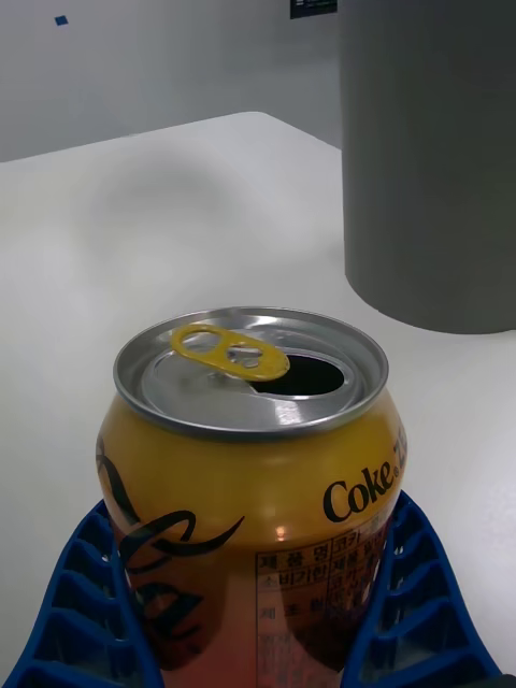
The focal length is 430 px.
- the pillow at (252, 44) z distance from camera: no pillow in this image
- the spot at (318, 253) depth: 0.39m
- gray bin (x, y): (430, 162)
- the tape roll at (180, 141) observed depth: not in view
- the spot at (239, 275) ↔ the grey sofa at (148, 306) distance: no grey sofa in this image
